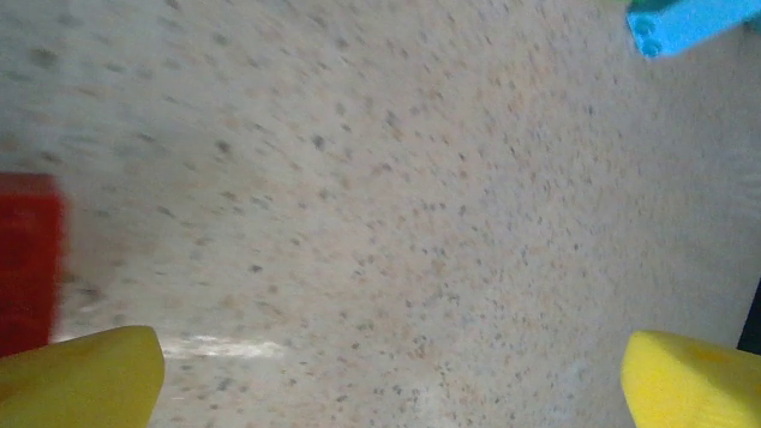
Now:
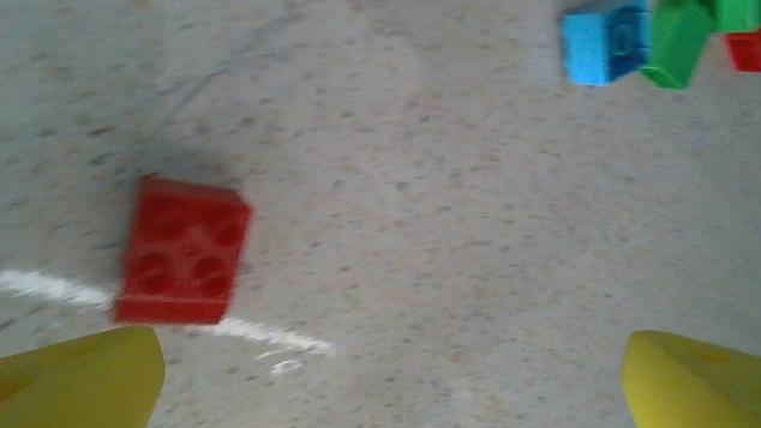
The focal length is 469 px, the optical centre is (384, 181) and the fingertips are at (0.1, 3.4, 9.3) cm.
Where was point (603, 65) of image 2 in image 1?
out of view
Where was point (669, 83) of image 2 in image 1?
out of view
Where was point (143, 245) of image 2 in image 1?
out of view
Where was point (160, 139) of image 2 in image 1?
out of view
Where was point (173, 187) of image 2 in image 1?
out of view
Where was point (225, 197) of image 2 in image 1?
[15, 185]
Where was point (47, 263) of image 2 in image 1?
out of view
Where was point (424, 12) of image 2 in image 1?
out of view
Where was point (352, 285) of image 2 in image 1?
[269, 290]
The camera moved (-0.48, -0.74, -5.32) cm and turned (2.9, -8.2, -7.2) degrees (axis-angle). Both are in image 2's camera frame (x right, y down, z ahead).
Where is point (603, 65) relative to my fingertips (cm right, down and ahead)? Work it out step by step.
Match in image 1: out of view, so can't triangulate
Estimated depth ≈ 19.8 cm
Right of the camera = (x - centre x) × depth / focal length = (603 - 384) × 19.8 / 469 = 9.2 cm
Down from the camera = (y - centre y) × depth / focal length = (65 - 181) × 19.8 / 469 = -4.9 cm
Offset = (right, down, depth) - fingertips = (9.2, -4.9, 19.8) - (0.1, 3.4, 9.3) = (9.1, -8.3, 10.5) cm
Would closing now pinch that exact spot? no
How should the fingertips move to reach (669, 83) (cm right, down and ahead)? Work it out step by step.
Match in image 1: out of view, so can't triangulate
Estimated depth ≈ 24.6 cm
Right of the camera ≈ 15.2 cm
Down from the camera ≈ -5.2 cm
Offset = (right, down, depth) - fingertips = (15.2, -5.2, 24.6) - (0.1, 3.4, 9.3) = (15.1, -8.6, 15.3) cm
Would closing now pinch that exact spot? no
